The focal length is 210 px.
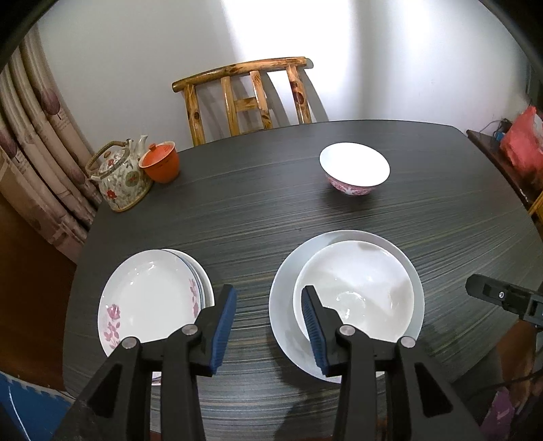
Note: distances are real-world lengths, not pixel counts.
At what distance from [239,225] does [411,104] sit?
0.795 meters

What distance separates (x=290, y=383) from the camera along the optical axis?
17.7 cm

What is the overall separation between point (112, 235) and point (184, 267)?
250 millimetres

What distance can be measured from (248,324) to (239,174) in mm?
267

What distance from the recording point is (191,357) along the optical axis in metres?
0.065

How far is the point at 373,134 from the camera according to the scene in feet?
1.348

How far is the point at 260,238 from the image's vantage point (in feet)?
0.945

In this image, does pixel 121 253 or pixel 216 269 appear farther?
pixel 121 253

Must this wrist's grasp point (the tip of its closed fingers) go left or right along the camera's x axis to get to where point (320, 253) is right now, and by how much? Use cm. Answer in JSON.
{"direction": "right", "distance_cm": 5.0}

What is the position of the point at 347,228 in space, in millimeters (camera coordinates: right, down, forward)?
(112, -8, 277)

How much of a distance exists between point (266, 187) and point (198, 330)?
0.297 meters

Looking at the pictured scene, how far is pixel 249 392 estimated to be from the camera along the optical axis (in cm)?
17.5

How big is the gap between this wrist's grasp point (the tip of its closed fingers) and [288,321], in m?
0.056

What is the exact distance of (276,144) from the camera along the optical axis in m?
0.421

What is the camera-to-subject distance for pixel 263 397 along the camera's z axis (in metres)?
0.171

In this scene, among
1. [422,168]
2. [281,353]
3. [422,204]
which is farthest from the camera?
[422,168]

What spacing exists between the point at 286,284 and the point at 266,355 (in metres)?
0.089

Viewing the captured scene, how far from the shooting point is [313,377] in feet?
0.581

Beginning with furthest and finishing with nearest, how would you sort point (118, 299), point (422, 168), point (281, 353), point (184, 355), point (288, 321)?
point (422, 168), point (118, 299), point (281, 353), point (288, 321), point (184, 355)

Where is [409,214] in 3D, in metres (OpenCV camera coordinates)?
(0.226, -0.031, 0.273)

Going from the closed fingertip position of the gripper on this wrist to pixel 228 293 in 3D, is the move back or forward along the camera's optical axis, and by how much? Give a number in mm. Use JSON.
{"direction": "back", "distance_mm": 22}

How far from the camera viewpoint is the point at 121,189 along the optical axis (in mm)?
344

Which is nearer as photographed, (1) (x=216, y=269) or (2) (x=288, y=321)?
(2) (x=288, y=321)

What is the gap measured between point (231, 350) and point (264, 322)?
51 mm

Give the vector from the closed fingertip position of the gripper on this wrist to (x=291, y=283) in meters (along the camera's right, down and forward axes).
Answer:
(0.022, 0.010, 0.054)

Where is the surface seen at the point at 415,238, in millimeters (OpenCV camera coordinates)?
(217, 6, 248)

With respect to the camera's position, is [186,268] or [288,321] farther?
[186,268]
